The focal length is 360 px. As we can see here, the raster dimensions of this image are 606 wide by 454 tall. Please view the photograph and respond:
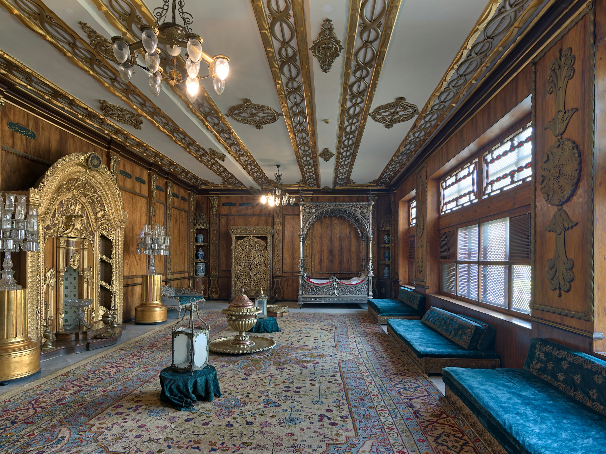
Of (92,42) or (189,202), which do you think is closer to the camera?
(92,42)

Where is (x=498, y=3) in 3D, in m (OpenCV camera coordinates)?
(1.58, -1.80, 2.93)

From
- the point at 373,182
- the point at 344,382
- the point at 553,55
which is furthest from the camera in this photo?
the point at 373,182

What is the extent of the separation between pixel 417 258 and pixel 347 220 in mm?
3899

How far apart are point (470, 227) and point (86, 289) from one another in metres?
6.37

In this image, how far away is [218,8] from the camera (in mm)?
2943

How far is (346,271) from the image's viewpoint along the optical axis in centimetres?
1113

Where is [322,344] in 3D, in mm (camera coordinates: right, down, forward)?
(296, 1820, 5580)

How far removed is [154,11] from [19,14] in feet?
3.92

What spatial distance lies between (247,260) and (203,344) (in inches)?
301

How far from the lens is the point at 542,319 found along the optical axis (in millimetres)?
3182

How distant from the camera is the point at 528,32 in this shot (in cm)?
327

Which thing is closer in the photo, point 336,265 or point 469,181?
point 469,181

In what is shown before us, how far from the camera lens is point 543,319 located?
318 cm

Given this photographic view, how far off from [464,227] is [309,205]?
5315mm

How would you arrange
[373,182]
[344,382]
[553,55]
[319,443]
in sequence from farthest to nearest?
[373,182] > [344,382] > [553,55] > [319,443]

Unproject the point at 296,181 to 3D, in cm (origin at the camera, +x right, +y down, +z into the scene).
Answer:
(-18, -129, 1024)

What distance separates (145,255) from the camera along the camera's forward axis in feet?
26.1

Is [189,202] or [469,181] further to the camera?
[189,202]

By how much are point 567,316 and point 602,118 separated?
4.90ft

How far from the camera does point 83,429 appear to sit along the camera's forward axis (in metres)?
2.76

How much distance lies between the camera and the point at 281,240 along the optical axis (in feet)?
36.6

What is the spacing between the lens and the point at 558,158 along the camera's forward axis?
9.81ft
